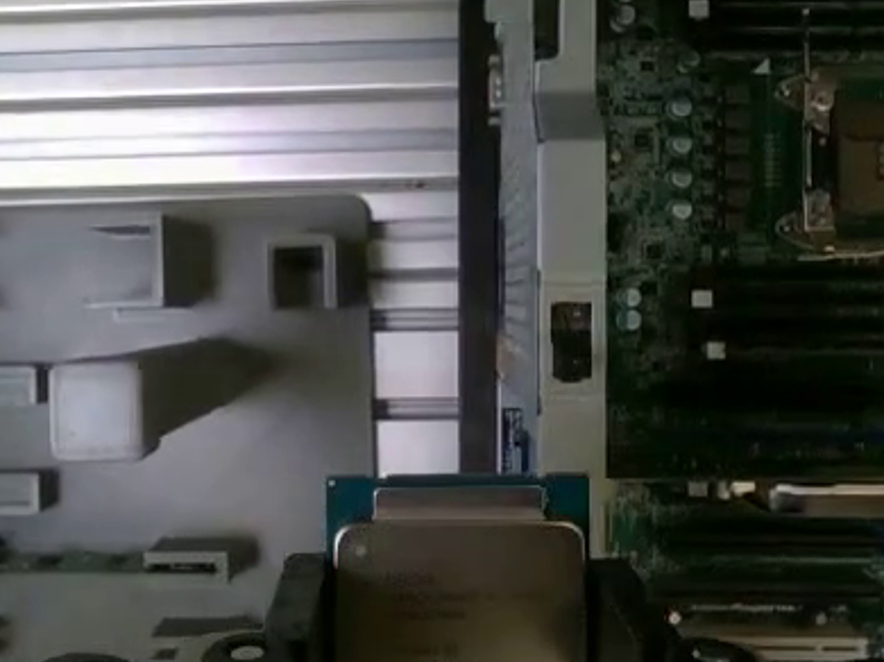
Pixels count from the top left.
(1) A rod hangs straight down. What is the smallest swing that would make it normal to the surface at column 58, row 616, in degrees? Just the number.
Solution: 1
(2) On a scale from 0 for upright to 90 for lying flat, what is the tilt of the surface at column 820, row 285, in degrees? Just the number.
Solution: 86
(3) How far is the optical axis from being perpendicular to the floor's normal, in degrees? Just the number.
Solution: 88
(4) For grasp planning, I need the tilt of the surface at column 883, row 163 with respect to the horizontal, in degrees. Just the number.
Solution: 0
